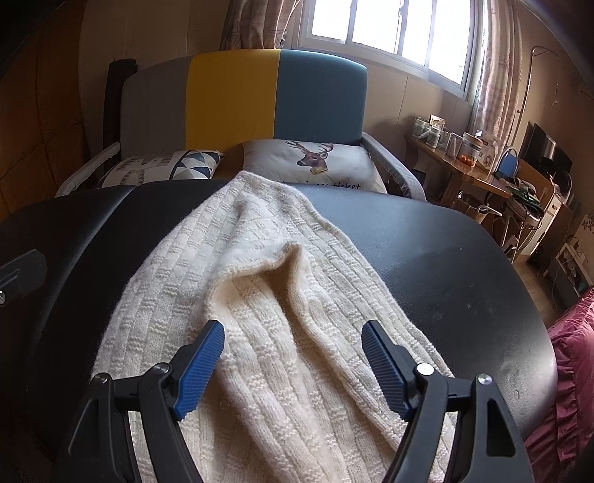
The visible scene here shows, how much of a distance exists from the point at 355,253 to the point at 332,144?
2.215 ft

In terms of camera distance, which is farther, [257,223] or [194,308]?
[257,223]

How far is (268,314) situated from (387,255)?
0.742 ft

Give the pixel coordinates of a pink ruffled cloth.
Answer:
[568, 372]

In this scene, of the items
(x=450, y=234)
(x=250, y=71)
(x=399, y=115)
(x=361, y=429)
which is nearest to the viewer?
(x=361, y=429)

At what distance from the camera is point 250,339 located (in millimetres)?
152

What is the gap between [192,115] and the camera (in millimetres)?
740

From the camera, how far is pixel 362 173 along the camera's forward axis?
28.55 inches

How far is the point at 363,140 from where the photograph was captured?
0.85 m

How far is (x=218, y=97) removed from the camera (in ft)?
2.33

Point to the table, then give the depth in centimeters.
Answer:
(446, 260), 33.2 centimeters

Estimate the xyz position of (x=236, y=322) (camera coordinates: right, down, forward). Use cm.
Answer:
(-4.1, 4.6, 15.9)

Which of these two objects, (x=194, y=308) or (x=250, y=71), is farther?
(x=250, y=71)

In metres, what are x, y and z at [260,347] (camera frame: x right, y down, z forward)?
(-0.022, 0.061, 0.150)

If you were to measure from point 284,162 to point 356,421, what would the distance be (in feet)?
2.37

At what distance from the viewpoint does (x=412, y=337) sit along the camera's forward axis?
0.21 m

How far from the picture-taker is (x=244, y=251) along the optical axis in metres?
0.21

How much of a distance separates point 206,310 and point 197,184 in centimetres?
36.4

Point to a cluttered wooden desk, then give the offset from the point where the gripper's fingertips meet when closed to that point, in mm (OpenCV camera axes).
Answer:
[464,175], offset (724, -390, 581)

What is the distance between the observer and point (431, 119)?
0.94 metres

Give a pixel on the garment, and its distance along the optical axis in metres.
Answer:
(260, 334), 0.157 metres
